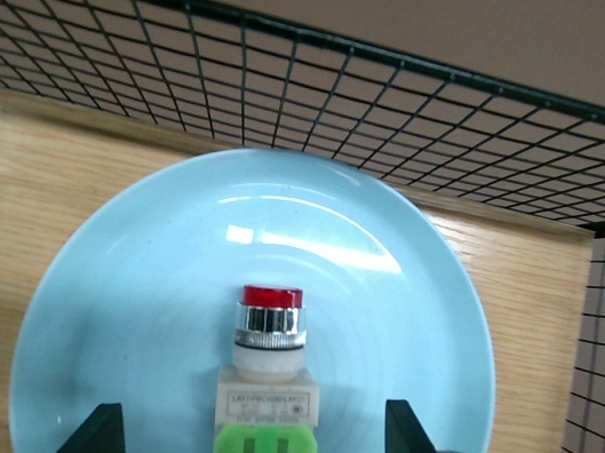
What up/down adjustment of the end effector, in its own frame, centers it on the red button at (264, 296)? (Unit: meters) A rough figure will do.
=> Up 0.04 meters.
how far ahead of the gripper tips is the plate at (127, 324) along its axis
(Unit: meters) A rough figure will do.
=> About 0.02 meters.
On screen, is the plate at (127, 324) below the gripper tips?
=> No.
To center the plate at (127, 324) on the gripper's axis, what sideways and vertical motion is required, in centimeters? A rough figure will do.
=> Left 5 centimeters and up 3 centimeters.
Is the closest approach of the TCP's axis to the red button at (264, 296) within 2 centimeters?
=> No.
